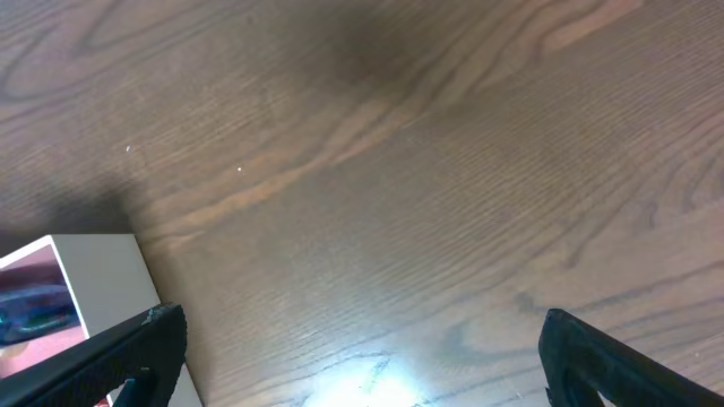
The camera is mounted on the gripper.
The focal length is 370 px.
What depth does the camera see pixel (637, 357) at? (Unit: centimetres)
roughly 6.6 centimetres
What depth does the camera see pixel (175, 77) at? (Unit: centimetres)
roughly 38.0 centimetres
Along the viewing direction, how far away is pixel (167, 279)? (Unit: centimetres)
roughly 36.2 centimetres
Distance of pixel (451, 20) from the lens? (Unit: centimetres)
roughly 35.2 centimetres
